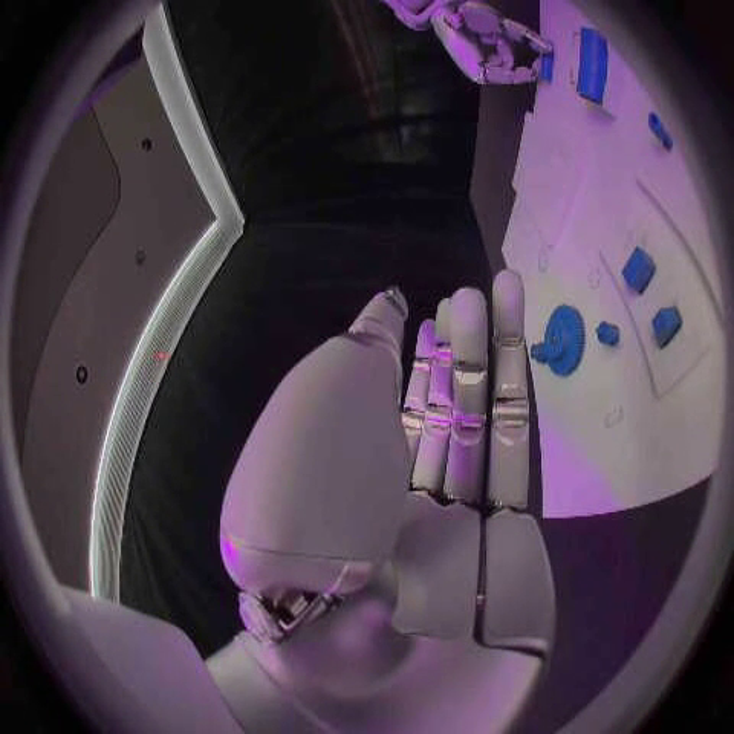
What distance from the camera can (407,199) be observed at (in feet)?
2.524

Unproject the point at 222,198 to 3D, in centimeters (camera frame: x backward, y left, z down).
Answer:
(-111.7, 109.2, -100.4)

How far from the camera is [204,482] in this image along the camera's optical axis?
19.51 inches

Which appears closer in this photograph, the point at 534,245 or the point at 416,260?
the point at 534,245

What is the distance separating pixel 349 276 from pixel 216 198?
1354 mm

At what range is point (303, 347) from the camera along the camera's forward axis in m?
0.610

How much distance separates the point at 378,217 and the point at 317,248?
0.271 m

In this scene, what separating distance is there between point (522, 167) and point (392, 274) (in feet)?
1.470

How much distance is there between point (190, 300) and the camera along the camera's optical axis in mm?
861

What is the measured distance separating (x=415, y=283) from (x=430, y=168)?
0.460 metres

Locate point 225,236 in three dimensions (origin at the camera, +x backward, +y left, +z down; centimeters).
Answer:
(-108.3, 95.9, -69.7)

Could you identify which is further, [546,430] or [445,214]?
[445,214]

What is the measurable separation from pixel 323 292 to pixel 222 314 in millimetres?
523

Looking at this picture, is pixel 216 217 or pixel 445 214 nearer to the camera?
pixel 445 214

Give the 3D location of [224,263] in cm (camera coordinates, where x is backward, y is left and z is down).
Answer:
(-102.8, 89.0, -50.5)

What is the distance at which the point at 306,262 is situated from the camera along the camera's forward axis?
0.775 meters

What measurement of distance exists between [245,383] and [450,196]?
3.088 feet

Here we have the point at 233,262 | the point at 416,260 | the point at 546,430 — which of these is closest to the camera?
the point at 546,430

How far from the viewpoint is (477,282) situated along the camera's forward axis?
0.549 metres

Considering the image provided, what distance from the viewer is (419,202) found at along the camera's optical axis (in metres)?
0.741

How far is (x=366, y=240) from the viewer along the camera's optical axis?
0.727 m

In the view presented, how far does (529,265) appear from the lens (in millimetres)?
248

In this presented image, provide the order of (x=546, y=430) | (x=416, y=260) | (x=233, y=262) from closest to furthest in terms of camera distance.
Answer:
(x=546, y=430) → (x=416, y=260) → (x=233, y=262)
